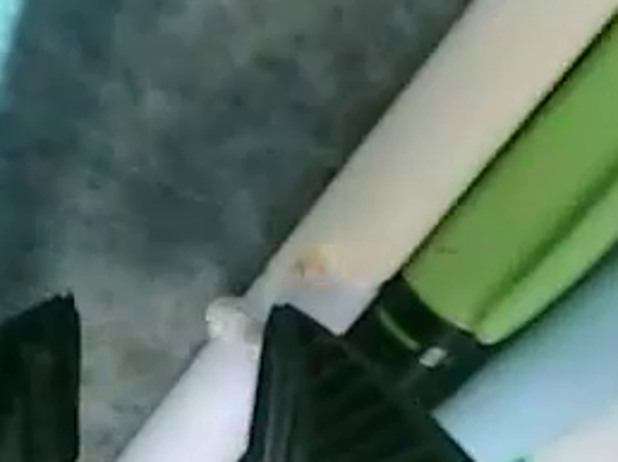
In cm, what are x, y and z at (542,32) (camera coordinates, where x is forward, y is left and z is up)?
(11.5, -2.4, 2.1)

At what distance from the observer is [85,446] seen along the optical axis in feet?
0.468

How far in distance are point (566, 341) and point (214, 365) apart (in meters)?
0.041

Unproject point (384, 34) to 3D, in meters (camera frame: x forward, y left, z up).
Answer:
(0.121, -0.008, 0.022)

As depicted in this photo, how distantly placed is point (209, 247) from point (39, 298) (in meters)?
0.022

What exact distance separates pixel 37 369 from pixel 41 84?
32 mm

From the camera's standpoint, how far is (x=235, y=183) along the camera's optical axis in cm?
12.7

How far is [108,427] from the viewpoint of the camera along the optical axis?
14.1 centimetres

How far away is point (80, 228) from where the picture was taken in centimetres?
12.8

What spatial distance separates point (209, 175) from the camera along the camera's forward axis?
0.126 meters

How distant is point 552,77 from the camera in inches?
4.68

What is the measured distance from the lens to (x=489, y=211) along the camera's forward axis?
12.6cm

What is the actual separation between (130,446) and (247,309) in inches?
1.01

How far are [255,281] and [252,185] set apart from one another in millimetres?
13

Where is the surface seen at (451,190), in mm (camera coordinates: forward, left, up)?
(124, -16, 5)

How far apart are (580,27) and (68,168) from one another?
0.191 feet

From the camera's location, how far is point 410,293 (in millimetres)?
130

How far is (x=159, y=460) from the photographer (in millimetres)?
138
